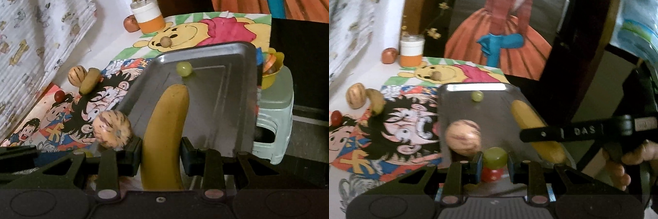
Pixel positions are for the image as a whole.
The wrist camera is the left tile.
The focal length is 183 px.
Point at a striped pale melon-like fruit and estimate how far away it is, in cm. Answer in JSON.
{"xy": [112, 129], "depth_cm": 21.2}
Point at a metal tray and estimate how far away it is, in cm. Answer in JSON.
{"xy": [220, 88], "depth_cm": 24.6}
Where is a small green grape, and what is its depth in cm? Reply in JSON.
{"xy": [184, 69], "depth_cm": 28.8}
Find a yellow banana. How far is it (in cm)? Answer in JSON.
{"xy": [166, 125], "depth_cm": 14.0}
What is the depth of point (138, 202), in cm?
5.2
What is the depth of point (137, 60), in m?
0.412
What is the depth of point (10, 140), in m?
0.355
